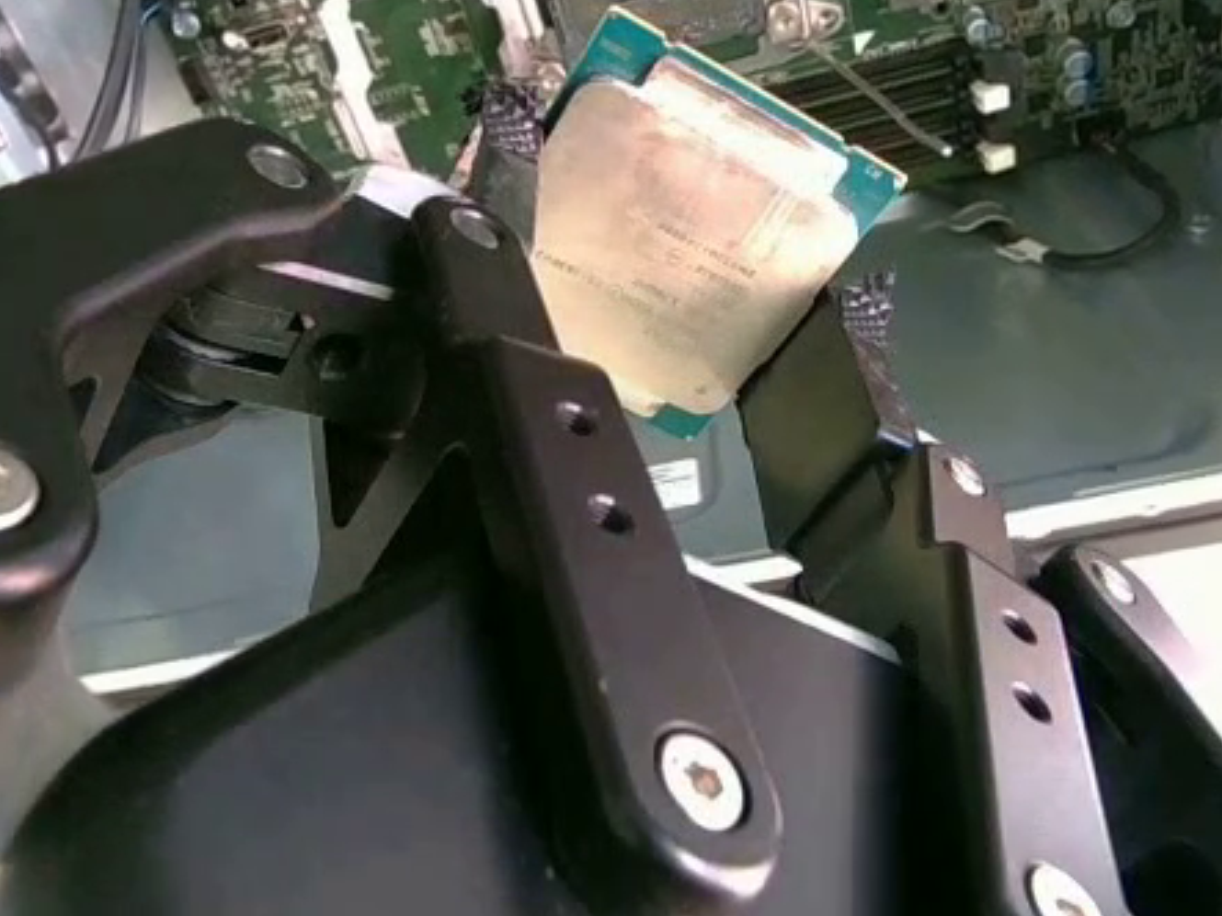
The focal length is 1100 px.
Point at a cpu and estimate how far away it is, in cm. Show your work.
Pixel: (702, 219)
Edges: (539, 155), (804, 314)
Size in pixels = √((804 − 539)² + (314 − 155)²) = 309 px
True size ≈ 4.1 cm
Distance from the camera = focal length × true size / size in pixels = 1100 × 4.1 / 309 = 14.6 cm
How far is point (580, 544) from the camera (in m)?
0.074
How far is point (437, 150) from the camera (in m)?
0.343
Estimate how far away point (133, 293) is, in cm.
8.3
